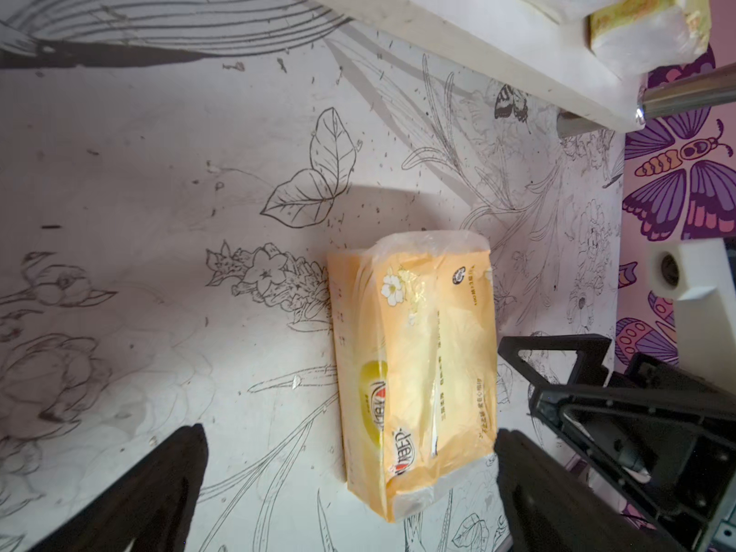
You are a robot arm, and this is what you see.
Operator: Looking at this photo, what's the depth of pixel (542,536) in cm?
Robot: 8.4 cm
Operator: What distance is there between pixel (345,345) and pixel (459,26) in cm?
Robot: 13.4 cm
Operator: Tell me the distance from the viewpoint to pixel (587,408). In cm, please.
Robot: 17.4 cm
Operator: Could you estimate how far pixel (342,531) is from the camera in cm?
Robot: 17.8 cm
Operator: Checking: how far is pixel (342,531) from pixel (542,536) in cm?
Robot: 13.4 cm
